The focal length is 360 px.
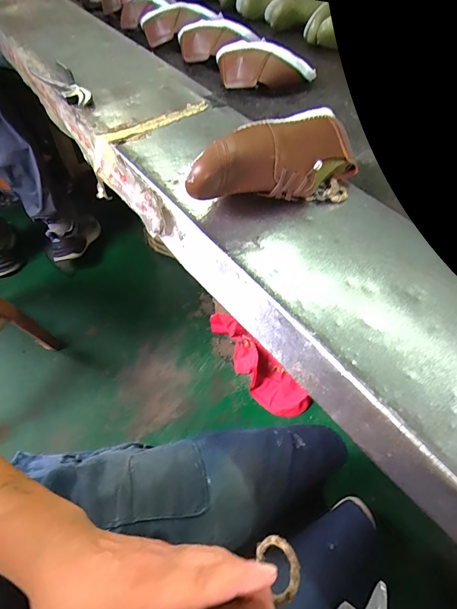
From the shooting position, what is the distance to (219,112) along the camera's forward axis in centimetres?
59.8

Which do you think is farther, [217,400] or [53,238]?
[53,238]

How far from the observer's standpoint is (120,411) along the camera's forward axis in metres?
0.974

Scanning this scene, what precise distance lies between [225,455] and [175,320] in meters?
0.737

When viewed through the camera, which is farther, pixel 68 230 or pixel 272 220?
pixel 68 230

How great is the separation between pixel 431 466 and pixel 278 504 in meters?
0.217

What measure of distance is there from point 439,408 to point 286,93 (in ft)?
2.149

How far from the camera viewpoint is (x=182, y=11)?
29.34 inches

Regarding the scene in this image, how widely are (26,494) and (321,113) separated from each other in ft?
1.678

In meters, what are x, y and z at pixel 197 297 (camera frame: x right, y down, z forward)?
(-0.104, -0.024, 1.179)

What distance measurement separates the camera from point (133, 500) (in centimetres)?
37.0

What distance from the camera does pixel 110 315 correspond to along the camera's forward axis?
116.4 cm

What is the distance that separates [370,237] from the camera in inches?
16.60

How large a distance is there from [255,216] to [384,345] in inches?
8.57

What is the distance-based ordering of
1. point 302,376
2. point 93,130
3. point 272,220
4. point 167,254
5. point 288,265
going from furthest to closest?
point 167,254
point 93,130
point 272,220
point 288,265
point 302,376

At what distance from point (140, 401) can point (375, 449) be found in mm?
781

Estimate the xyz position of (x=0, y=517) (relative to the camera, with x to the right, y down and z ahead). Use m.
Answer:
(-0.158, 0.148, 0.247)

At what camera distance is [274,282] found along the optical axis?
1.255ft

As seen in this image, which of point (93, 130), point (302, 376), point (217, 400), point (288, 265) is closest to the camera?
point (302, 376)

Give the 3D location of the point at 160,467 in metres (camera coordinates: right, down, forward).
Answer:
(-0.077, 0.186, 0.407)

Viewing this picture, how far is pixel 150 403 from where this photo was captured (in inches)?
38.52

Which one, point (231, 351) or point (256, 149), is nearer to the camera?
point (256, 149)

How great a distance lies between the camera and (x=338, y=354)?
33.3cm
